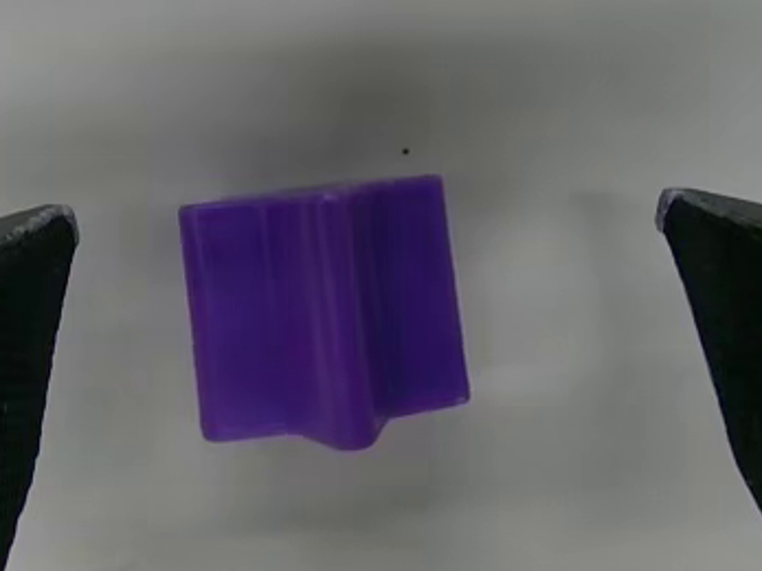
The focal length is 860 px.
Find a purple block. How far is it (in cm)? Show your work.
Location: (323, 299)
Opposite edges: (308, 189), (340, 448)
Span in the image = √((340 - 308)² + (448 - 189)²) = 261 px
True span ≈ 2.9 cm
Depth = focal length · true span / span in the image = 860 · 2.9 / 261 = 9.6 cm
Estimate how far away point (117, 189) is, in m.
0.12
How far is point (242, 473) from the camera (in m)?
0.11
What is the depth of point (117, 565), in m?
0.10
